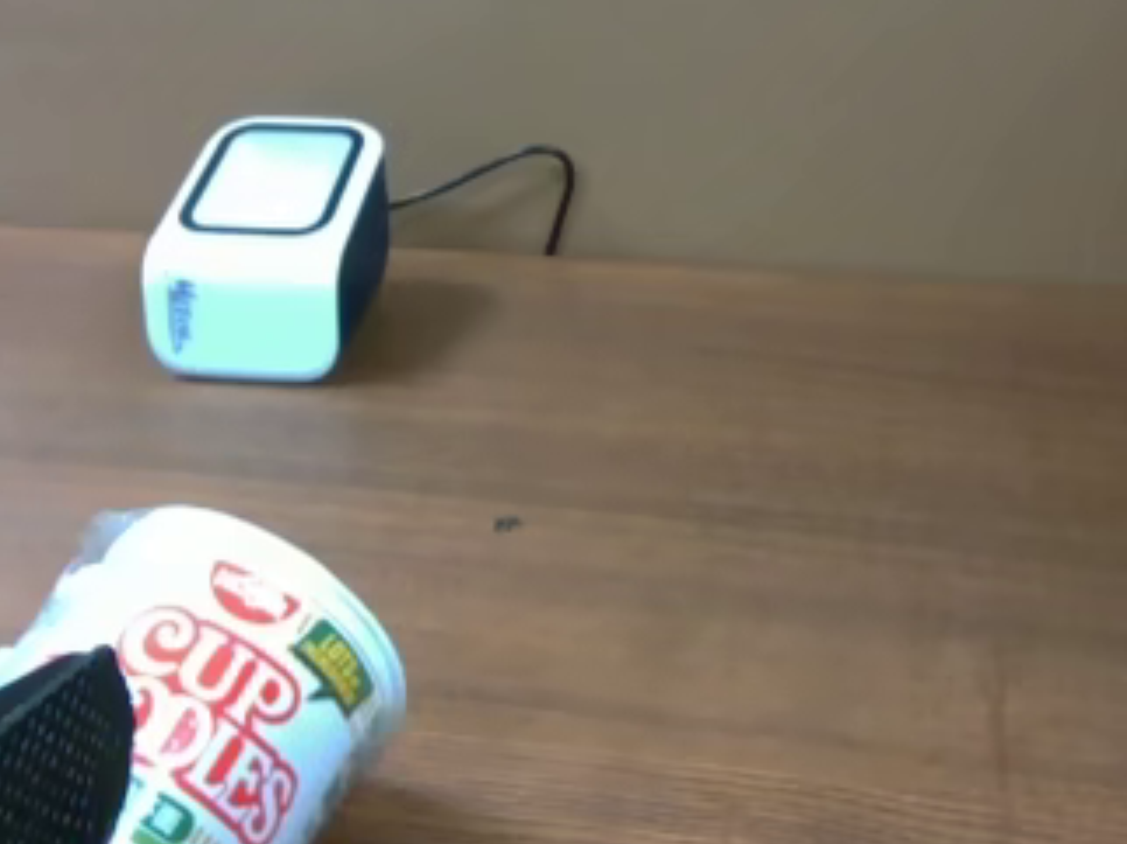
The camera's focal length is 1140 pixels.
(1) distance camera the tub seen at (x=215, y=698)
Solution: That's 24.1 cm.
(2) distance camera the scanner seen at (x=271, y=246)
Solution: That's 49.8 cm.
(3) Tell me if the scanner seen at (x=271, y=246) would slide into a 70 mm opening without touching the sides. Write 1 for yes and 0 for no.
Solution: 0
